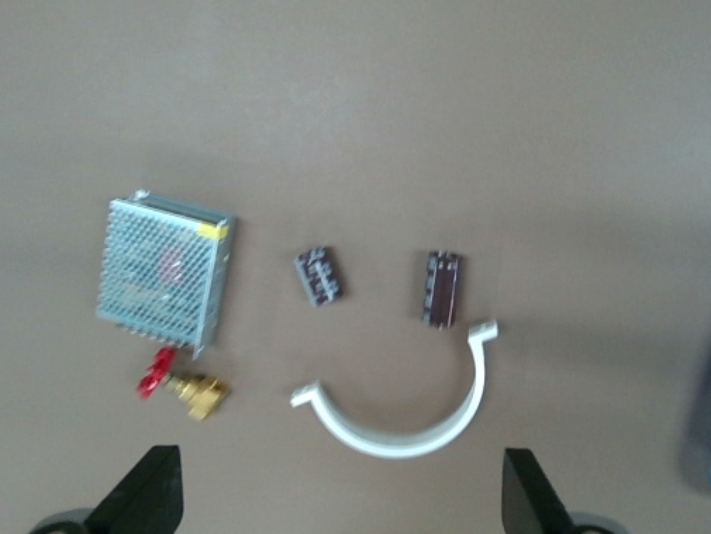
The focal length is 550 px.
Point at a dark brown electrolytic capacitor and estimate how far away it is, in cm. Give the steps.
Location: (442, 285)
Edges: (437, 327), (445, 251)
Size in the image = sqrt((445 - 437)**2 + (327 - 251)**2) = 76 px
Actual size ~ 6.6 cm
Depth = focal length * actual size / size in the image = 550 * 6.6 / 76 = 47.8 cm
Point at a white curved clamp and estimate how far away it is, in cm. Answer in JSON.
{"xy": [373, 441], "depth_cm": 51.2}
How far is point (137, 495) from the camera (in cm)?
12.3
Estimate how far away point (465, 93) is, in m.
0.451
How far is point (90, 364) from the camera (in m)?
0.549
